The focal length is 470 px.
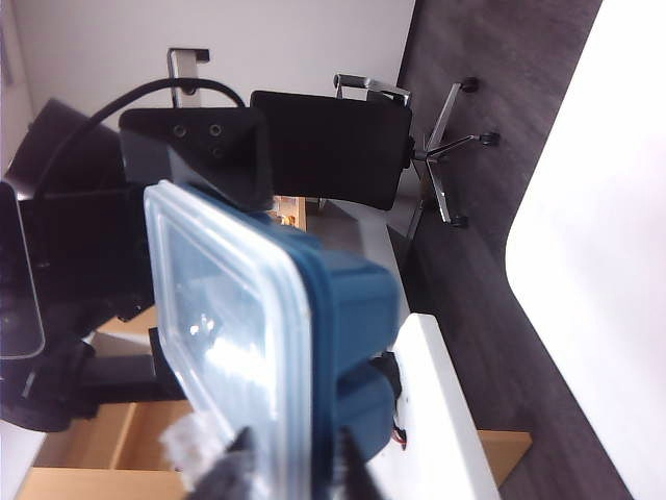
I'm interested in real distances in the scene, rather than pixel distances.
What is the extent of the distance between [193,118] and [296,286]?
0.137 metres

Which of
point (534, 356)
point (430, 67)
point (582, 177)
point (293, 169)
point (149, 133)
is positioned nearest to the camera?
point (149, 133)

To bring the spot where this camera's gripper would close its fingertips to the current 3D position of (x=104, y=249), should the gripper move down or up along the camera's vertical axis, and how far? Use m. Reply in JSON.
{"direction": "up", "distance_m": 0.037}

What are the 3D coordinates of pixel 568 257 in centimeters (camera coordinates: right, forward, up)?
(17.8, 36.8, -0.7)

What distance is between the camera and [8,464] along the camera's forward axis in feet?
6.479

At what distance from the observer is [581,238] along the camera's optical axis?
0.357 meters

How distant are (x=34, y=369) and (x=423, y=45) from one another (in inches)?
92.36

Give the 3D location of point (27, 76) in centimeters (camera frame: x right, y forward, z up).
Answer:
(-152.8, 232.4, 84.3)

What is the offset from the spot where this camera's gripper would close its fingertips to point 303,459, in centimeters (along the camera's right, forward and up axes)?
(0.2, 0.2, -0.6)

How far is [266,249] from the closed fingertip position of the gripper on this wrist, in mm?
38

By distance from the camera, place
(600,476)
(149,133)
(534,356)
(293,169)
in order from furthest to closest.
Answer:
(293,169) > (534,356) > (600,476) > (149,133)

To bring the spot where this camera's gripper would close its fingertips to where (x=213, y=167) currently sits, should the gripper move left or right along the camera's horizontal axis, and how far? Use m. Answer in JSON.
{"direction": "left", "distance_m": 0.045}

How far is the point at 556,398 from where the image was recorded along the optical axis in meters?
1.180

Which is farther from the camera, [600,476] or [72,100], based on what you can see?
[72,100]

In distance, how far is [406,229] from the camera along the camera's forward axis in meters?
2.349

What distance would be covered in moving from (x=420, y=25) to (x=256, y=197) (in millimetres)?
2579

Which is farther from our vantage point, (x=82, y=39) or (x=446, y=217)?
(x=82, y=39)

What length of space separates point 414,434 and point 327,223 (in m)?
1.866

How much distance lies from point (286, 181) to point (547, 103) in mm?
827

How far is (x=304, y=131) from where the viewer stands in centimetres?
153.4

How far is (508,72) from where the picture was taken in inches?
61.62

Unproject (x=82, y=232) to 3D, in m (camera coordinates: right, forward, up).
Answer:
(-0.116, 0.216, 0.007)

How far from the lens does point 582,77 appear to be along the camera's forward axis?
37.1 centimetres

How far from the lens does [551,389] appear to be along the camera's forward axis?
122.4cm

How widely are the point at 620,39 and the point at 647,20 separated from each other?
24 millimetres

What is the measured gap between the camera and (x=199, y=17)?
228.0cm

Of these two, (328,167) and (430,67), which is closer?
(328,167)
